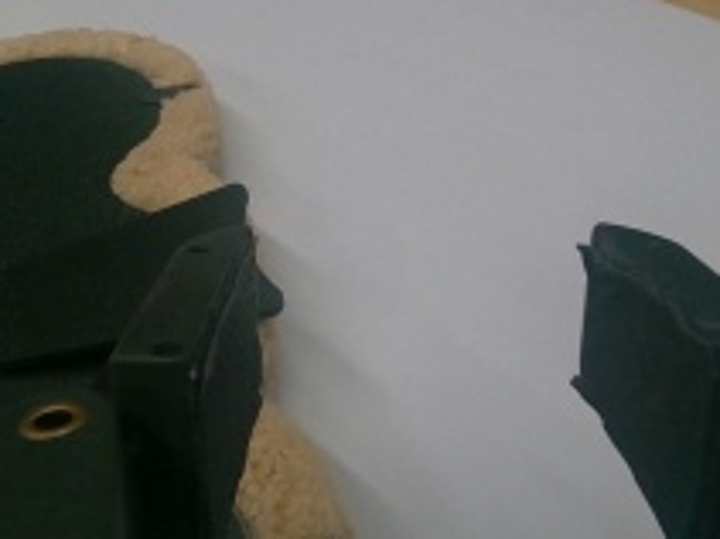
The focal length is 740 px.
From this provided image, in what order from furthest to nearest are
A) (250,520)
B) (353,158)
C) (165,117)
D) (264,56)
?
1. (264,56)
2. (353,158)
3. (165,117)
4. (250,520)

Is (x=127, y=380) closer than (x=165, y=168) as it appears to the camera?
Yes

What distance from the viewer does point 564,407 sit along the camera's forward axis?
0.678ft

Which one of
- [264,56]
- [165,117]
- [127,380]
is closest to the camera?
[127,380]

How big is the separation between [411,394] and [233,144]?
0.422 feet

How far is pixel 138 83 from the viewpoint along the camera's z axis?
0.26 metres

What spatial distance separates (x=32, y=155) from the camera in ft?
0.76

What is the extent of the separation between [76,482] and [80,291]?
0.442 feet

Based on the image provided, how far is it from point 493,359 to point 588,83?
6.31 inches

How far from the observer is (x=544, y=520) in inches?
7.27

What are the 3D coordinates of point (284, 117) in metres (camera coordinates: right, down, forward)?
(-0.030, -0.061, 0.297)

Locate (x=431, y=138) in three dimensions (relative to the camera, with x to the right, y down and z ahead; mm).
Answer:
(28, -52, 289)

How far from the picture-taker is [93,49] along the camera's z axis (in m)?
0.28

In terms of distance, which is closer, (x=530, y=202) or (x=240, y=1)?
(x=530, y=202)

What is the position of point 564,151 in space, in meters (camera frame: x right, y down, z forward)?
(0.079, -0.046, 0.285)

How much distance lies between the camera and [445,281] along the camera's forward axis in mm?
238

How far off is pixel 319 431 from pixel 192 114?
11.4 cm

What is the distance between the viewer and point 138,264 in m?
0.19

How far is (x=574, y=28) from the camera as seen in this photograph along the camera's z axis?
0.35 meters

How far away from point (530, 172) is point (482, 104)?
1.84 inches

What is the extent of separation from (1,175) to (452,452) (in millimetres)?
156

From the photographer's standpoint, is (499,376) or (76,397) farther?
(499,376)

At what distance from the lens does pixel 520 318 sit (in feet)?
0.75
